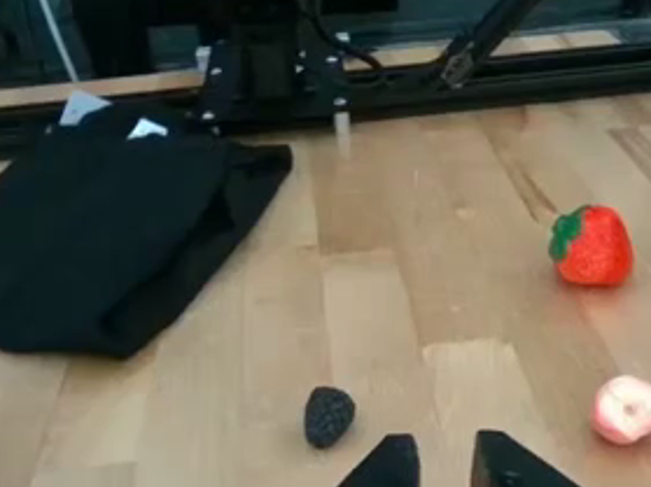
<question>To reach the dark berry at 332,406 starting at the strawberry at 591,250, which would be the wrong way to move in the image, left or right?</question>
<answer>Right.</answer>
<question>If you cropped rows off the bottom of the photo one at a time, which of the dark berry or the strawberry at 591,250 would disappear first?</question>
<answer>The dark berry.</answer>
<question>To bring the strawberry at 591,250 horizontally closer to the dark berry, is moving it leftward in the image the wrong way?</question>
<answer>No.</answer>
